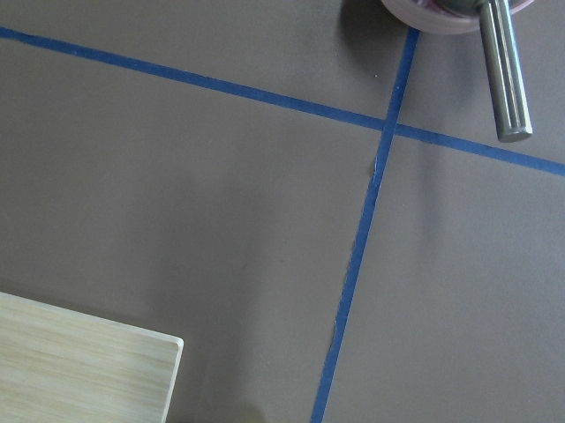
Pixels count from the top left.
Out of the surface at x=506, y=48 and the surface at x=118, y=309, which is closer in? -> Should be the surface at x=506, y=48.
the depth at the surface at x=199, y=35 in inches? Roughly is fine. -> It's about 14 in away.
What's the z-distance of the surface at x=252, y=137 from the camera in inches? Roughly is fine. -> 14 in or so.
